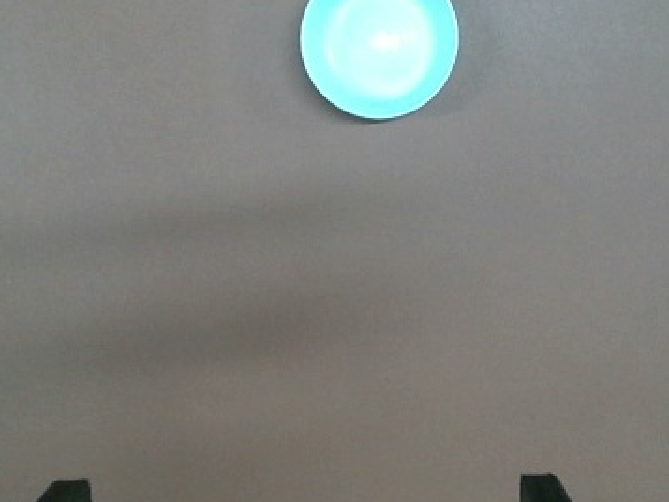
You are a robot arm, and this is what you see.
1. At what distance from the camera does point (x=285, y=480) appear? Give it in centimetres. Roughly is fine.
67
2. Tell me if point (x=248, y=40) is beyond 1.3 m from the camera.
No.
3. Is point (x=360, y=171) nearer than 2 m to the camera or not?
Yes.
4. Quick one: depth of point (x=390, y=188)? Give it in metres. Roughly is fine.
0.61
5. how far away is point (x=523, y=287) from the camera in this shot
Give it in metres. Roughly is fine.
0.62
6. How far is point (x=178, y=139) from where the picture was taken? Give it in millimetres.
613
